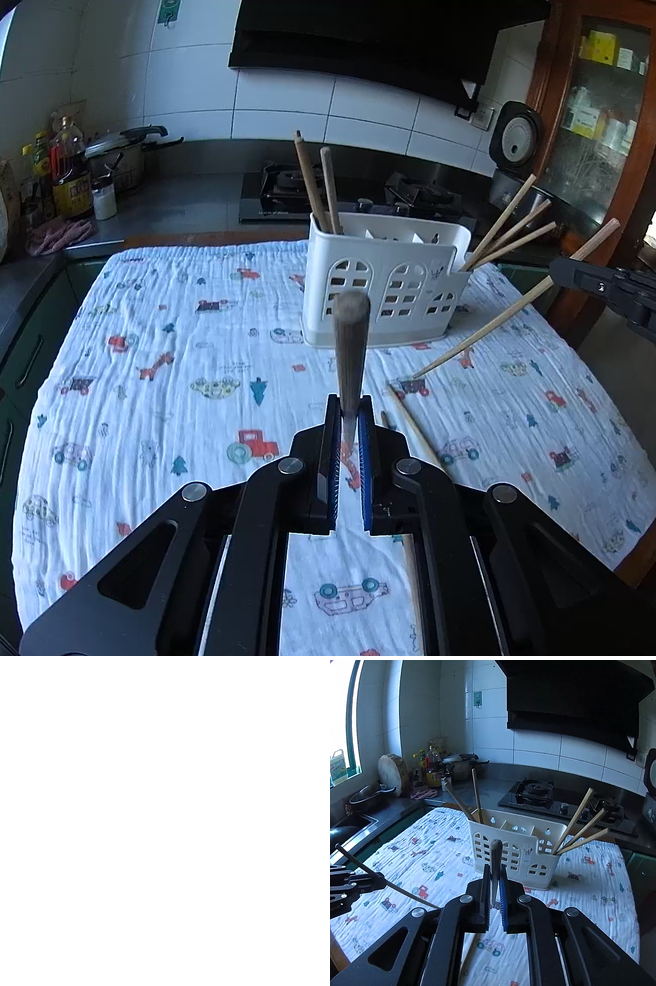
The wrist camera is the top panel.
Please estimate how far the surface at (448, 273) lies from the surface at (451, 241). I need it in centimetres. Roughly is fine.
~7 centimetres

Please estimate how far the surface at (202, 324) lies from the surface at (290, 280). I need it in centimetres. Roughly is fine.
~15 centimetres

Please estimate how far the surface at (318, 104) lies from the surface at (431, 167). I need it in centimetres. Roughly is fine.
~52 centimetres

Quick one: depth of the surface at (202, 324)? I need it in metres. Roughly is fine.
~0.37 metres

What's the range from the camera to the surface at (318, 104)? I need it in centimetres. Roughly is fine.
~87 centimetres

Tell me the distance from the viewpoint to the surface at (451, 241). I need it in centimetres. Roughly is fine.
~37 centimetres

